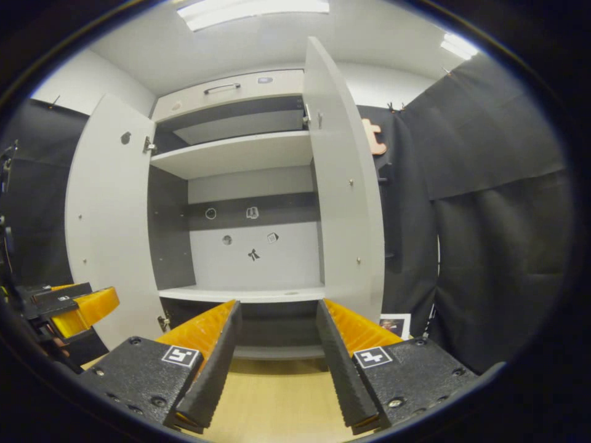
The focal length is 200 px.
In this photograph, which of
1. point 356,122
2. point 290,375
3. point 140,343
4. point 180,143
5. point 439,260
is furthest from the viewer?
point 439,260

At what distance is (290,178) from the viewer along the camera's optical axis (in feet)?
2.443

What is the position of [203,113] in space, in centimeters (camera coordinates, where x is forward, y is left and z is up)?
(47.5, 27.4, 38.5)

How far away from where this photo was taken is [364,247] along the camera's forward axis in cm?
19.6

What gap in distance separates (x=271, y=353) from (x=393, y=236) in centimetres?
85.4

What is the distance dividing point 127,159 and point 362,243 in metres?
0.606

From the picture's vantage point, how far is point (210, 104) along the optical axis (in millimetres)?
444

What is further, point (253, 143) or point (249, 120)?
point (249, 120)

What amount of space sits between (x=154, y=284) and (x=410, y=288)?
1232 mm

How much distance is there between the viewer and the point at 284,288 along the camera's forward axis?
2.099ft

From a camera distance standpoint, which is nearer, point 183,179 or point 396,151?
point 183,179

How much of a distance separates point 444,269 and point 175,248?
4.476ft

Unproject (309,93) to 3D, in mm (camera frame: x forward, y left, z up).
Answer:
(363, -41, 332)

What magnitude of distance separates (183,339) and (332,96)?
1.079 feet

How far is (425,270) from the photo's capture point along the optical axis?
94.4cm

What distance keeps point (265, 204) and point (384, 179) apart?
2.193 ft

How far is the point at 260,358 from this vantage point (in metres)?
0.468

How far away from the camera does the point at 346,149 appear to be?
0.723 ft

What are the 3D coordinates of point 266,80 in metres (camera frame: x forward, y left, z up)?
(0.451, 0.074, 0.492)

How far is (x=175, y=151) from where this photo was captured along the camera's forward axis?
44.9 centimetres

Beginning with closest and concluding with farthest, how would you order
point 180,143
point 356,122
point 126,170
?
point 356,122 → point 126,170 → point 180,143

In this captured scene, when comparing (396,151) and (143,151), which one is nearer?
(143,151)

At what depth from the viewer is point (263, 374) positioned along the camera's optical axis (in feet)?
1.654
